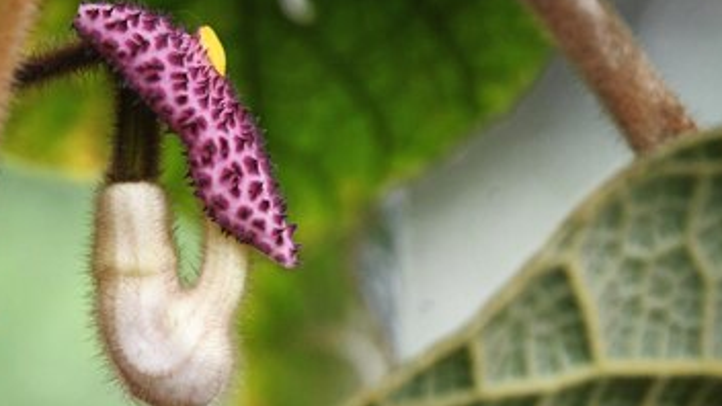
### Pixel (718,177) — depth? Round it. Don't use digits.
Thirty-four centimetres.

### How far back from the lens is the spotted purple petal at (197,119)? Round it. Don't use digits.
Thirty-one centimetres.

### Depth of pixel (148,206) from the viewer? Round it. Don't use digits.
Thirty-one centimetres.

